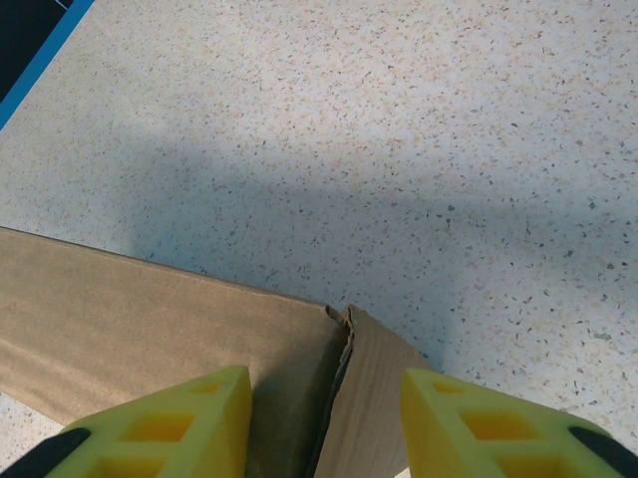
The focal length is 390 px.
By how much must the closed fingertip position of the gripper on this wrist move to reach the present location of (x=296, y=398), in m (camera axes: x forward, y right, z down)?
(-0.004, -0.007, 0.001)

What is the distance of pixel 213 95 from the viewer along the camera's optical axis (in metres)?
0.385

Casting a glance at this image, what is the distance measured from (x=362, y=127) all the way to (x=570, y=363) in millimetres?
208

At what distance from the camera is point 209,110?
0.380m

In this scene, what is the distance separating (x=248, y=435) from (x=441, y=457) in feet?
0.152

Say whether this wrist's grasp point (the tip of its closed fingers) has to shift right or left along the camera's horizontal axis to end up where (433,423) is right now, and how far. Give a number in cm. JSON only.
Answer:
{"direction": "right", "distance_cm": 1.8}

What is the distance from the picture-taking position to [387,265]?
10.24 inches

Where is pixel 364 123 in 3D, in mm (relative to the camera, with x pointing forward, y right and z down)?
(304, 34, -93)

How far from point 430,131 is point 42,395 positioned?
0.861ft

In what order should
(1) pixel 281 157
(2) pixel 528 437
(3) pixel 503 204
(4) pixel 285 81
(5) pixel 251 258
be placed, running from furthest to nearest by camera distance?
(4) pixel 285 81 → (1) pixel 281 157 → (5) pixel 251 258 → (3) pixel 503 204 → (2) pixel 528 437

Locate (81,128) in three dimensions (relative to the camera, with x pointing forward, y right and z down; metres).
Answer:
(0.462, -0.286, -0.136)

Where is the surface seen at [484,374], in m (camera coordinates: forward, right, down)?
(0.217, 0.092, 0.074)

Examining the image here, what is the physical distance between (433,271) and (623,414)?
117 mm

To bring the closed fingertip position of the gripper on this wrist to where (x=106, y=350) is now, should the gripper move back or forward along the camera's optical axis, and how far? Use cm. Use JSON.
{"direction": "forward", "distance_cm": 2.8}

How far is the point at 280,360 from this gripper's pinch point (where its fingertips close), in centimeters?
1.3

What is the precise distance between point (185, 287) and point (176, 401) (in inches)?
1.95

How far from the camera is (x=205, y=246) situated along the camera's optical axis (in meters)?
0.327

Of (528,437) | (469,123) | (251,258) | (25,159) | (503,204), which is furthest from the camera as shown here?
(25,159)

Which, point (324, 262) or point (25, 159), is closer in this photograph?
point (324, 262)

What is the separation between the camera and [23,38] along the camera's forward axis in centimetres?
58.0

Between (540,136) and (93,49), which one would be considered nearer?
(540,136)

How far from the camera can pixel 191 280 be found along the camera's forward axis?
0.118 metres

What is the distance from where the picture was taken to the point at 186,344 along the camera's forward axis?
0.110m

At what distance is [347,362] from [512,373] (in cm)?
16.3

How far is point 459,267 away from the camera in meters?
0.241

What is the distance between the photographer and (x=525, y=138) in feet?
0.820

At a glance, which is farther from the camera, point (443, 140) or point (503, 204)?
point (443, 140)
